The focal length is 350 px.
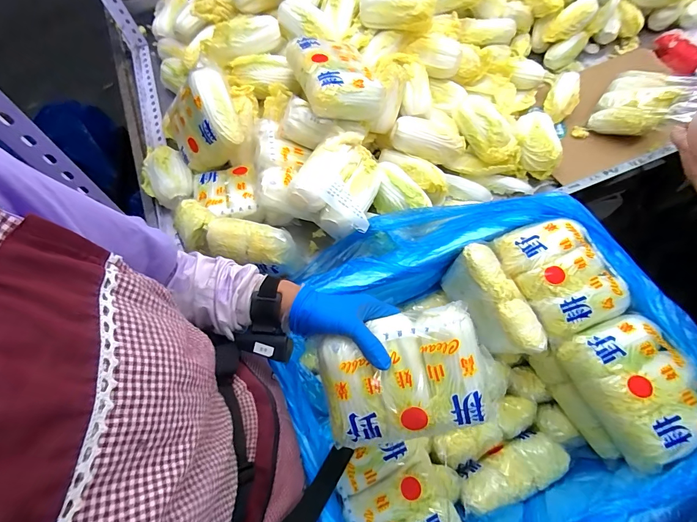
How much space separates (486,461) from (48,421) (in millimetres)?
644

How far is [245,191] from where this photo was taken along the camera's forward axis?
0.65 metres

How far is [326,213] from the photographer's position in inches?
21.53

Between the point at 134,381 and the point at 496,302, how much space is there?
1.665 ft

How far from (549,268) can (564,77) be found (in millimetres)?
566

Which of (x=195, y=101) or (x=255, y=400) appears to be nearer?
(x=255, y=400)

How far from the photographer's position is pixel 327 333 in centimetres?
40.6

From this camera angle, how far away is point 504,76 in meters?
0.86

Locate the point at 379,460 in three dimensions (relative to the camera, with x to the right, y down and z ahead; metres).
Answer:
(0.046, 0.300, 0.528)

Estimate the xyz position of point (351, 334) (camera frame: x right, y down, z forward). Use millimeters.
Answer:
(2, 82, 390)

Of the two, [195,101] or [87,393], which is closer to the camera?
[87,393]

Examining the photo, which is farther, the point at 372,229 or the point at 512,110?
the point at 512,110

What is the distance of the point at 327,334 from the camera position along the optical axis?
0.41 metres

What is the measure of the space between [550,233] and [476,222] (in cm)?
11.7

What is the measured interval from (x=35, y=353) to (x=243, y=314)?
0.861 ft

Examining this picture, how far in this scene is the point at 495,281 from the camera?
56.5cm

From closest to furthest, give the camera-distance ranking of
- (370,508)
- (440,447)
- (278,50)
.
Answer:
(370,508) < (440,447) < (278,50)

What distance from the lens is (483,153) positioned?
2.379 feet

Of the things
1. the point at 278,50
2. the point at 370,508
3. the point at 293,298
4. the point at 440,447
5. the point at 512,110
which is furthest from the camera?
the point at 512,110

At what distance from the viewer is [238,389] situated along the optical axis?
0.38 m

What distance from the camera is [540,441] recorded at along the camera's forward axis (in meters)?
0.61

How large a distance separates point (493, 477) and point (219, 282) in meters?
0.53

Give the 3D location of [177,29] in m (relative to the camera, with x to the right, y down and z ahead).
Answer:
(-0.436, -0.587, 0.888)
